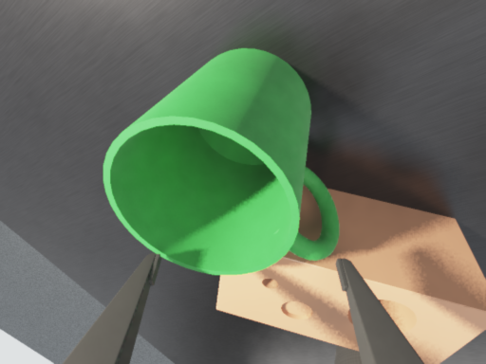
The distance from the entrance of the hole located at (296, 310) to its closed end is 3 mm.
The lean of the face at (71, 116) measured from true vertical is 90°.
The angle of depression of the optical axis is 51°.
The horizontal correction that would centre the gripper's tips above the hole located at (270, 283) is 49 mm.
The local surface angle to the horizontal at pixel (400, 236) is 90°.
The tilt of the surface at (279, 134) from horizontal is 90°.
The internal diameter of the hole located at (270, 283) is 10 mm.
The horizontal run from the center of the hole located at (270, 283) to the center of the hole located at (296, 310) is 30 mm.
